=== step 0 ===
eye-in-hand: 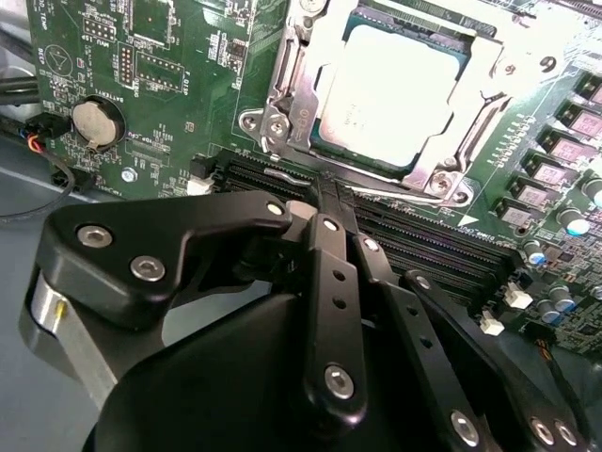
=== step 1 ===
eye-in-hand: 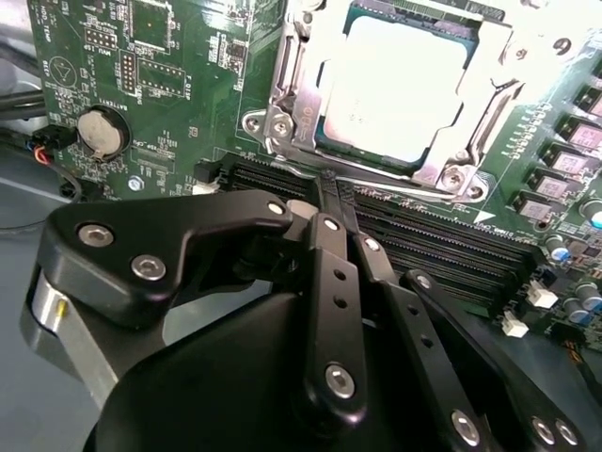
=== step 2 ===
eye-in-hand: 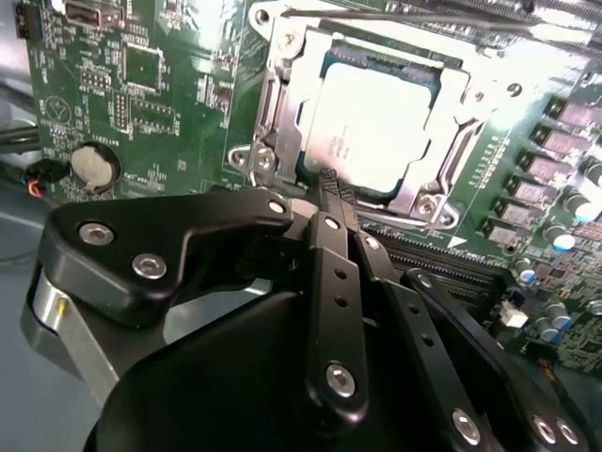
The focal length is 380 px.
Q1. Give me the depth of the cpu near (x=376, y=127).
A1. Its depth is about 13.9 cm.

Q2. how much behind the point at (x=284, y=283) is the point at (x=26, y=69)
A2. Depth difference is 6.6 cm.

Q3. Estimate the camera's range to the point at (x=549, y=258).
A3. Roughly 16.3 cm.

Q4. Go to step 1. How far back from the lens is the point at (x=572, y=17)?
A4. 11.3 cm, roughly.

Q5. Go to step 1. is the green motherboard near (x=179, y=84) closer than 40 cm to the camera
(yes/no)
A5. yes

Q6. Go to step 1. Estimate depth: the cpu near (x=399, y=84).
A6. Its depth is about 12.7 cm.

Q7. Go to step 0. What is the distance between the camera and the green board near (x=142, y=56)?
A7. About 14.8 cm.

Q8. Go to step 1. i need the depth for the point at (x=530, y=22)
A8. Roughly 11.4 cm.

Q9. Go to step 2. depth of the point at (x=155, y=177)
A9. Roughly 17.5 cm from the viewpoint.

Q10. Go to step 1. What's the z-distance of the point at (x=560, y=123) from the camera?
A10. It's 13.1 cm away.

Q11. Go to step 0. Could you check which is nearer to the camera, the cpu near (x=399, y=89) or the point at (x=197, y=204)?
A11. The point at (x=197, y=204) is the nearer one.

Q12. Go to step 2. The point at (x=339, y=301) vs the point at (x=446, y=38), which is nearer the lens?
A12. The point at (x=339, y=301) is the nearer one.

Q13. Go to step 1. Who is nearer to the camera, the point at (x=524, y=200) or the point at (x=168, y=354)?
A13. The point at (x=168, y=354), it seems.

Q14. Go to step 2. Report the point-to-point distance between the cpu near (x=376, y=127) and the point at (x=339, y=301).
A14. Around 8.0 cm.

